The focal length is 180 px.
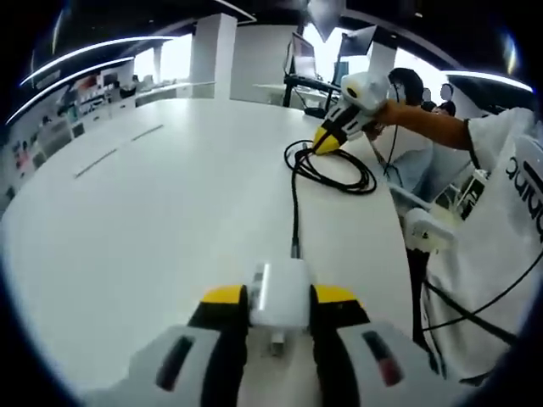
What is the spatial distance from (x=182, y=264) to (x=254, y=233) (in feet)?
0.246

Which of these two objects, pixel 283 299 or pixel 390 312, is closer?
pixel 283 299

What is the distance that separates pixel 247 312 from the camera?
0.087 m

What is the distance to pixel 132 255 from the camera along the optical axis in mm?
125

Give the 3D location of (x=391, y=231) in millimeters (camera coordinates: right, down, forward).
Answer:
(153, 37, 196)

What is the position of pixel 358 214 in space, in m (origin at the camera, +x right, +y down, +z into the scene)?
(0.108, 0.015, 0.214)

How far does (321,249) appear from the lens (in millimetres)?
166

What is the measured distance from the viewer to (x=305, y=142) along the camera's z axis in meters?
0.371

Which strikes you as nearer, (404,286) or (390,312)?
(390,312)

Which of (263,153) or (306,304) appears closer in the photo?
(306,304)

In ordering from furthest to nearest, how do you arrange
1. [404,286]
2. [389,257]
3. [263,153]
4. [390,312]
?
1. [263,153]
2. [389,257]
3. [404,286]
4. [390,312]

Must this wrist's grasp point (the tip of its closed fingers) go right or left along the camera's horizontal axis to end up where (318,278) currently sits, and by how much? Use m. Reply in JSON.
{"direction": "right", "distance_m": 0.040}

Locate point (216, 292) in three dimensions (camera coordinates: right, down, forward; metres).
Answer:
(-0.033, 0.052, 0.089)

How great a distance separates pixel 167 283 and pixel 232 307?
7.9cm

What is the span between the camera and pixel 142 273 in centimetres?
11.5

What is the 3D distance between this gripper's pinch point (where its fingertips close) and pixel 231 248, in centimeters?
4.9

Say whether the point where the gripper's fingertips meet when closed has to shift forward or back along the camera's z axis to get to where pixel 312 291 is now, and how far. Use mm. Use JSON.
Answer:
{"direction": "back", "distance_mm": 27}

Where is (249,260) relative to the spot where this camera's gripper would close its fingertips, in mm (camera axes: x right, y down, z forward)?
(-19, 0, 23)

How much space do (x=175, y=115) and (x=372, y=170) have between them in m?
0.615

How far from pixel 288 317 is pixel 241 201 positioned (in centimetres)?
14.6

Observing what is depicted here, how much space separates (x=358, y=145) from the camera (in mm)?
443

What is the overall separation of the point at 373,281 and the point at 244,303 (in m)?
0.124

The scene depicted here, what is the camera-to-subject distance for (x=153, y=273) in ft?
0.388

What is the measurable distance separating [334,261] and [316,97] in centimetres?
209.0

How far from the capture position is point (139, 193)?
188 millimetres

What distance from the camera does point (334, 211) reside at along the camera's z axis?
8.31 inches

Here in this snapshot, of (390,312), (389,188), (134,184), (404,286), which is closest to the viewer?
(390,312)
